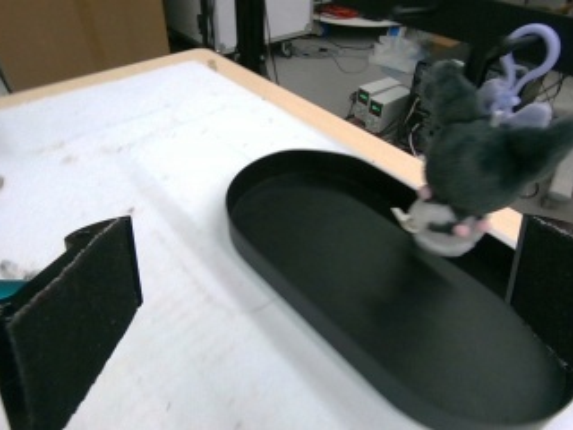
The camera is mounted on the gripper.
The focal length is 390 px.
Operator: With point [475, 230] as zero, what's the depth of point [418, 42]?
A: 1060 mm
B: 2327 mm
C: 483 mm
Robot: B
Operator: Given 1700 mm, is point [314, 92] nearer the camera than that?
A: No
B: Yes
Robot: A
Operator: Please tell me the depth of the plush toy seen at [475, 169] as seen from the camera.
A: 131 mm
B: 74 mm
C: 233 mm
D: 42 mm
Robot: C
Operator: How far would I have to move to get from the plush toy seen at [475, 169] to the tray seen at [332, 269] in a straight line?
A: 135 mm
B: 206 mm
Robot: A
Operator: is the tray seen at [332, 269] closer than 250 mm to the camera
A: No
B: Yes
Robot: A
